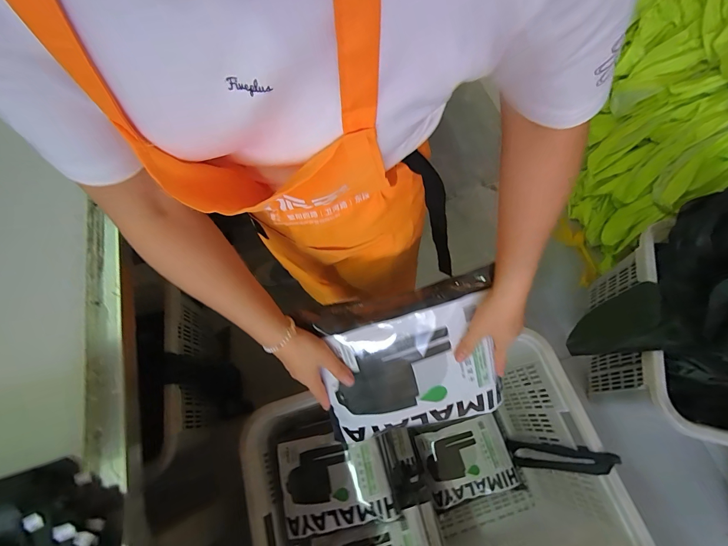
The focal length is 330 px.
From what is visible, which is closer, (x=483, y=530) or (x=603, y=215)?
(x=483, y=530)

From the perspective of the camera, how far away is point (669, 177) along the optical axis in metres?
1.10

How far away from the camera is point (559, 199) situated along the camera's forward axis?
34.5cm

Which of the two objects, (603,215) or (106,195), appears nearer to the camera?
(106,195)

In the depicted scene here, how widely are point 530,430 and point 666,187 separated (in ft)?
2.99

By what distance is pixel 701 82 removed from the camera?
1043 millimetres

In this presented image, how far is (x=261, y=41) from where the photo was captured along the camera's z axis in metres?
0.17

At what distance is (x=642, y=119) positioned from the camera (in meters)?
1.18

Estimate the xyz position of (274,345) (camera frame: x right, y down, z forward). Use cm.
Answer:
(-11.0, 8.9, 40.6)

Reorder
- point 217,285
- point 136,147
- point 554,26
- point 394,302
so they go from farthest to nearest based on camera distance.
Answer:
point 394,302, point 217,285, point 136,147, point 554,26

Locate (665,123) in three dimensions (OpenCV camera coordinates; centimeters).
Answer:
(101.0, -50.2, 111.6)

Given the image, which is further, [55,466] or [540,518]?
[540,518]

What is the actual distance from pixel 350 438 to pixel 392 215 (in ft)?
1.15

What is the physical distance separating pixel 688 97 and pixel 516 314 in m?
1.22

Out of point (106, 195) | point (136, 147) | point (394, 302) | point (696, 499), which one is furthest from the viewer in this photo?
point (696, 499)

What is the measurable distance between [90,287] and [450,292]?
1.732ft

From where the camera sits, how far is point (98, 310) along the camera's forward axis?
48.7 cm

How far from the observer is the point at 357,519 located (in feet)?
2.48

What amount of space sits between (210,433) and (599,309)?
4.127 ft

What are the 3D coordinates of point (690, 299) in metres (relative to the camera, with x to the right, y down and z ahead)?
(0.817, 0.066, 0.834)

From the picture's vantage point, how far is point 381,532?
0.77 metres

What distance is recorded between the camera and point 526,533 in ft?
3.28

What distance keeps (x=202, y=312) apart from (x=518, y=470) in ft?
3.89
